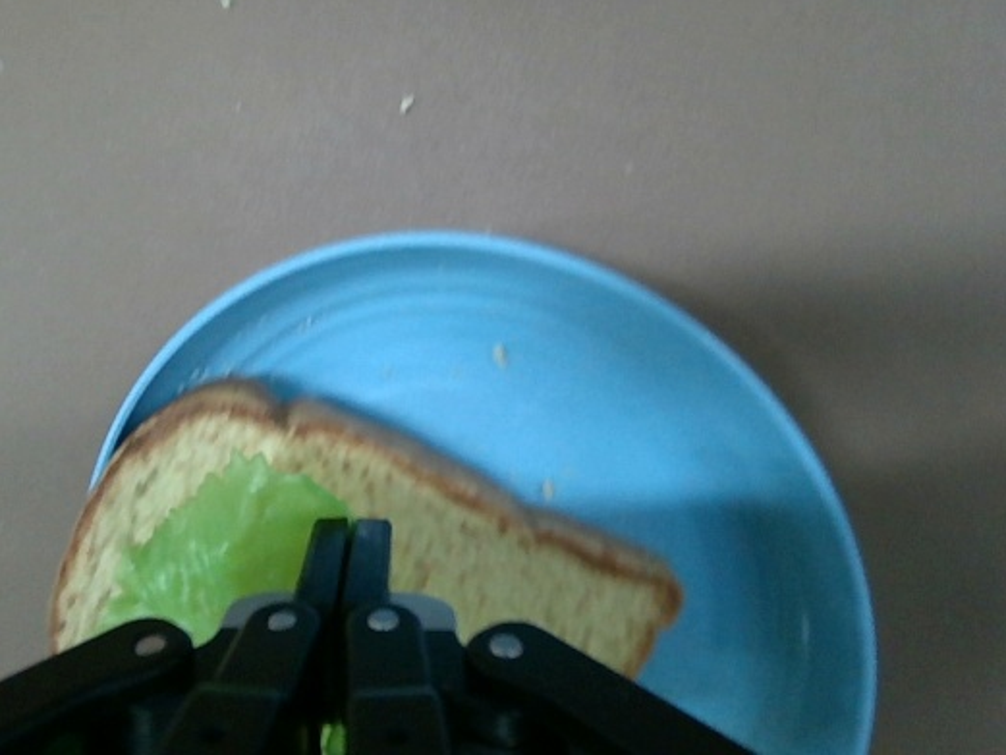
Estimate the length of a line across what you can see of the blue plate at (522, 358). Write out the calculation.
Actual size ~ 17.2 cm
Opposite edges: (199, 313), (866, 585)
Size in the image = sqrt((866 - 199)**2 + (585 - 313)**2) = 720 px
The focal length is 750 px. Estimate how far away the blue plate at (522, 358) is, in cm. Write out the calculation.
Distance = focal length * actual size / size in the image = 750 * 17.2 / 720 = 17.9 cm
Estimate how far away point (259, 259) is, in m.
0.219
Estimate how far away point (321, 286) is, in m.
0.195
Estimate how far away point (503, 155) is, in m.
0.200
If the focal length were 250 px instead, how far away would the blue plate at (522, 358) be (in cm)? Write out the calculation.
Distance = focal length * actual size / size in the image = 250 * 17.2 / 720 = 6.0 cm
